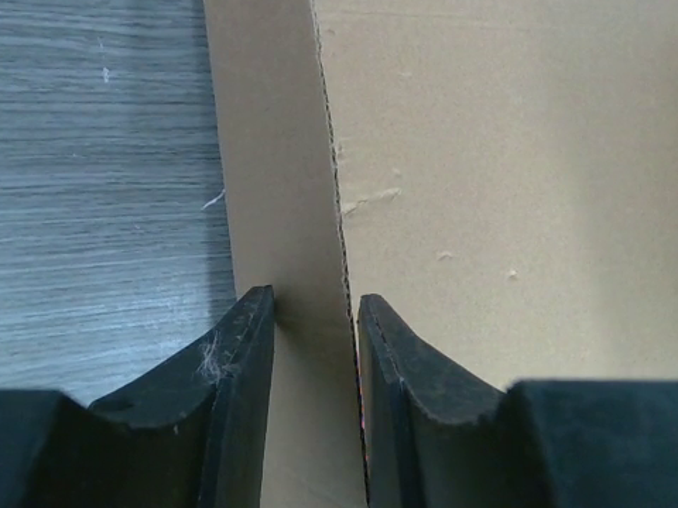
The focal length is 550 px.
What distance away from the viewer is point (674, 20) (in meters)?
0.255

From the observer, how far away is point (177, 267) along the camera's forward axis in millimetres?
204

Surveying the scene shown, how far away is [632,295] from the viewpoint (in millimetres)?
273

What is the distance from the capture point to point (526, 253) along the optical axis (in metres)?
0.249

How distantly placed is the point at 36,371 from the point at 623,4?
0.284 m

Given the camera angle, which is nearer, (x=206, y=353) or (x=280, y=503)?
(x=206, y=353)

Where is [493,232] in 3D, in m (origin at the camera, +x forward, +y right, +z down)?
(0.241, 0.066, -0.010)

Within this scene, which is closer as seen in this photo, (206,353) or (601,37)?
(206,353)

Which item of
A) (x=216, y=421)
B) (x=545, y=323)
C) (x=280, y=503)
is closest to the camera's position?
(x=216, y=421)

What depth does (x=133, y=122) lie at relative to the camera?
18.4 cm

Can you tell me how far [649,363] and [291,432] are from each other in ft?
0.693

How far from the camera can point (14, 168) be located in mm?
175

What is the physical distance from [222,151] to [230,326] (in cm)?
9.1

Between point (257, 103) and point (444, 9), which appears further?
point (444, 9)

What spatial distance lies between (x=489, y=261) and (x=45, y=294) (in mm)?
176

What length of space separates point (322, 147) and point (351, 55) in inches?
2.90

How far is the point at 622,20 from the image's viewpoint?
0.243 meters

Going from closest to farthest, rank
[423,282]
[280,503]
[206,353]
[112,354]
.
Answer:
1. [206,353]
2. [280,503]
3. [112,354]
4. [423,282]

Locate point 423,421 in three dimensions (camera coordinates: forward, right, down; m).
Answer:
(0.062, 0.009, 0.018)

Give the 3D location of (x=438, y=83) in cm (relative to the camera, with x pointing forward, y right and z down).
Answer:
(21.7, 3.9, -6.7)

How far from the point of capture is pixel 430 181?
8.83 inches

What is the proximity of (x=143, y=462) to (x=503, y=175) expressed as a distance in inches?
8.41

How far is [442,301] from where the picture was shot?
23.8 centimetres
